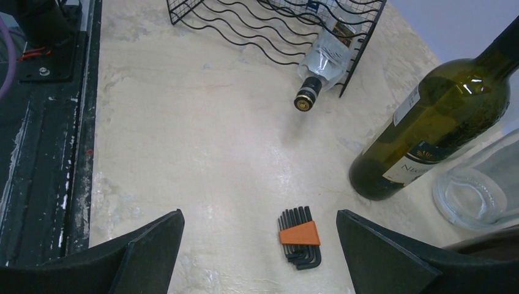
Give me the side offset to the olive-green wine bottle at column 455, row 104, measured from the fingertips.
172 mm right
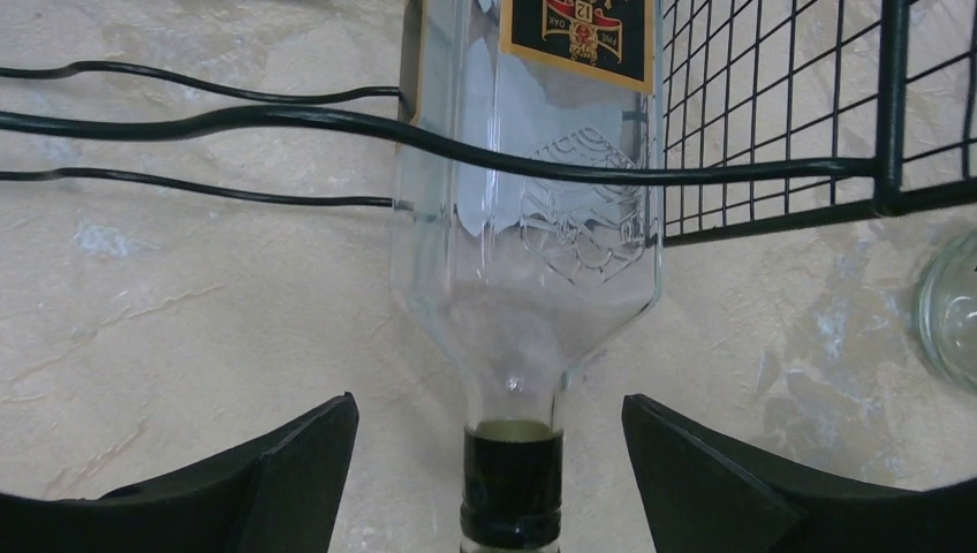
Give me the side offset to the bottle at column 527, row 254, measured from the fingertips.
10 mm right
